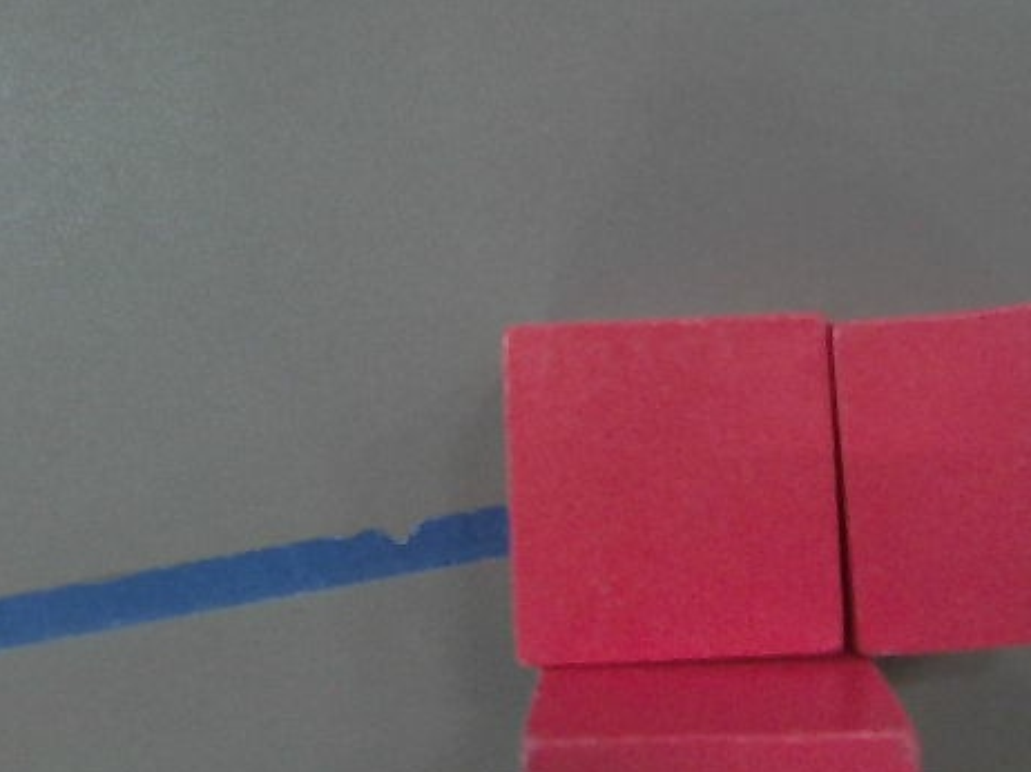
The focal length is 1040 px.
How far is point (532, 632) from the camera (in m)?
0.153
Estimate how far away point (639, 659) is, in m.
0.153
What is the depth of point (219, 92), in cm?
20.6
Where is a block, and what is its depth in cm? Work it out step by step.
Pixel: (675, 534)
Endpoints: (666, 322), (680, 658)
Apparent size = sqrt((680 - 666)^2 + (658 - 322)^2) = 336 px
Physical size: about 5.0 cm
Depth = focal length * physical size / apparent size = 1040 * 5.0 / 336 = 15.5 cm
